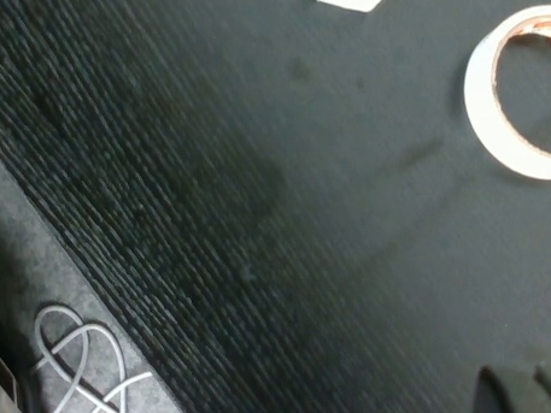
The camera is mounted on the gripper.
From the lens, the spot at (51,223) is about 13.5 in away.
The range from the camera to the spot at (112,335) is 44.6 in.
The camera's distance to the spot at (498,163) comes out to 16.1 in.
